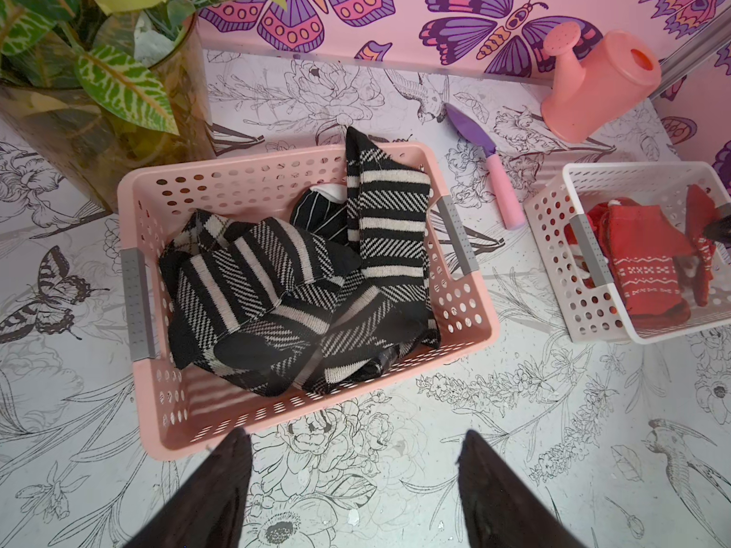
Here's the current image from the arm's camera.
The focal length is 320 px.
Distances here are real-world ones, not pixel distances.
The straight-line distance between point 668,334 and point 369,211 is 35cm.
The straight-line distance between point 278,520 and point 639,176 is 61cm.
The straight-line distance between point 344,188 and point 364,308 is 14cm.
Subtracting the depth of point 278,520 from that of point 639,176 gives 19cm.
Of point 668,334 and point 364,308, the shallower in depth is point 364,308.
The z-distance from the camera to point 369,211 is 32cm.
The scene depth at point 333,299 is 29cm.
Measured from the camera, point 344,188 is 35cm away.
